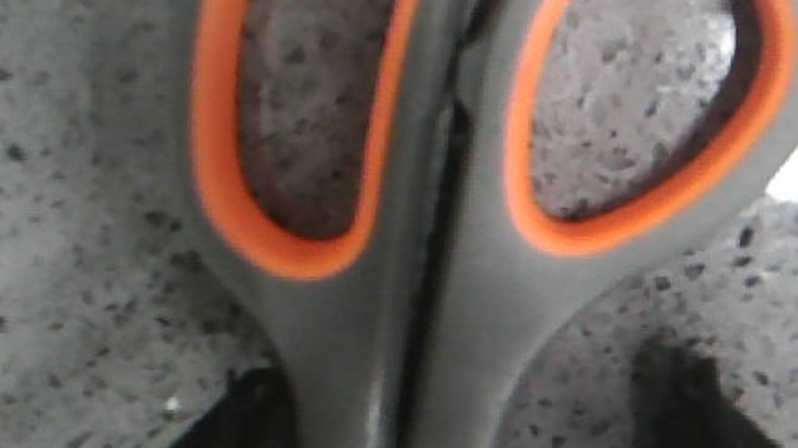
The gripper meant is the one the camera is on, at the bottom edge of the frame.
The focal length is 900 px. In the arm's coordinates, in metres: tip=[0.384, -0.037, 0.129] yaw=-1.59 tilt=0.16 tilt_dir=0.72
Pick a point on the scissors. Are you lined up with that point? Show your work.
Scissors: at (409, 321)
Where the gripper would land: (480, 424)
Error right in the picture ≈ -0.009 m
Error up in the picture ≈ 0.014 m
Picture right, in the arm's axes = (cos(yaw), sin(yaw)) = (cos(-1.59), sin(-1.59)) = (-0.019, -1.000)
Picture up, in the arm's axes = (-sin(yaw), cos(yaw)) = (1.000, -0.019)
Move = error right · picture right + error up · picture up = -0.009 · (-0.019, -1.000) + 0.014 · (1.000, -0.019) = (0.014, 0.009) m
Target = tip + move = (0.384, -0.037) + (0.014, 0.009) = (0.398, -0.028) m
Length of the move = √(0.014² + 0.009²) = 0.017 m
Lined up (within 0.02 m)? 0.017 < 0.02, so yes
